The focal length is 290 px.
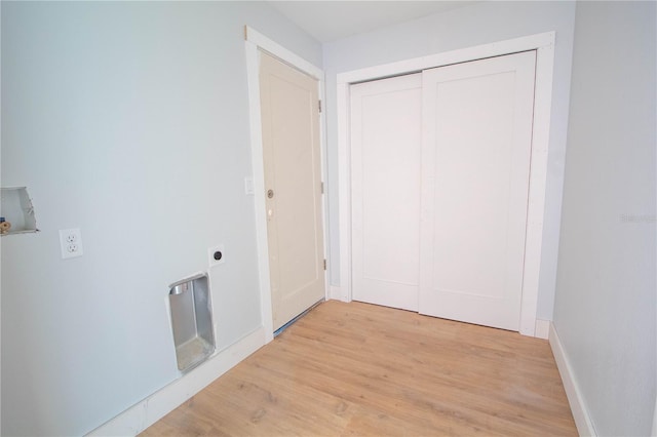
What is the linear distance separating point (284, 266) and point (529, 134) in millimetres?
2012

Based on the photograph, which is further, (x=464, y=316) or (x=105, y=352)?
(x=464, y=316)

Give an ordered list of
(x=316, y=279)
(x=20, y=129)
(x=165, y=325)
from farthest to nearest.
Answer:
(x=316, y=279) > (x=165, y=325) > (x=20, y=129)

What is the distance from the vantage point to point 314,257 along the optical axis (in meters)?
2.71

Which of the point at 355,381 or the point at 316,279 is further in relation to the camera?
the point at 316,279

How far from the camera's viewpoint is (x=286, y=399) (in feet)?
5.29

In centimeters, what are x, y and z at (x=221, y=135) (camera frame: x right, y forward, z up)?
(-64, 176, 50)

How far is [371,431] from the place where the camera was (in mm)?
1388

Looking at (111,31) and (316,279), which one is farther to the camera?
(316,279)

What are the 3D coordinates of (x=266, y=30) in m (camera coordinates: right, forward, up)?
(-0.43, 2.03, 1.30)

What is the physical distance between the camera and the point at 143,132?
1381mm

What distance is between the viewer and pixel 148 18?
1374 mm

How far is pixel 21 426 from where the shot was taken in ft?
3.46

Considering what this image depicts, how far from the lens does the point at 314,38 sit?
2537 millimetres

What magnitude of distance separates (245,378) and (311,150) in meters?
1.79

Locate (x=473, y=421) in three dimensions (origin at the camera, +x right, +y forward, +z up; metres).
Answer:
(0.71, 1.43, -0.98)

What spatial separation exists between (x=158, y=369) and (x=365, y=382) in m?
1.12

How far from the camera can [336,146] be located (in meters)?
2.71

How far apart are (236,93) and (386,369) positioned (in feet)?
6.45

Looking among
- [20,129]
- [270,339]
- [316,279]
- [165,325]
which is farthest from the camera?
[316,279]

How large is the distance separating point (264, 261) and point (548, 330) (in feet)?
6.86

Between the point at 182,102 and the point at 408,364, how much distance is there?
6.67 ft

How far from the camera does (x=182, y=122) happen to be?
1.55 meters
